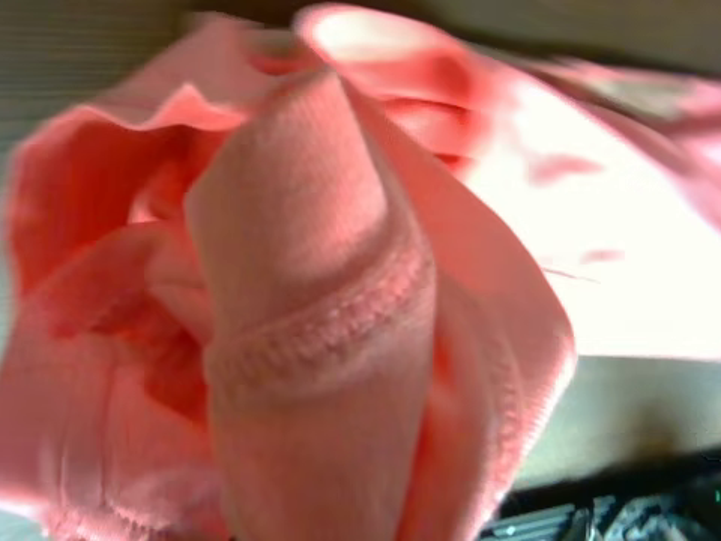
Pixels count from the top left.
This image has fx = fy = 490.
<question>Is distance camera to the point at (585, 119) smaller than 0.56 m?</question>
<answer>yes</answer>
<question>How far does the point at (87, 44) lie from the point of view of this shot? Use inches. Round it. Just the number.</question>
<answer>7</answer>
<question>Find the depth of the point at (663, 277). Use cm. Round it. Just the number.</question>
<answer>31</answer>
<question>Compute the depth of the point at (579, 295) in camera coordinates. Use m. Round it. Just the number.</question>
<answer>0.31</answer>
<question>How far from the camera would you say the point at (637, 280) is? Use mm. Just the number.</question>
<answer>310</answer>
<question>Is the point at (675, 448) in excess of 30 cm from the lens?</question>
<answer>yes</answer>
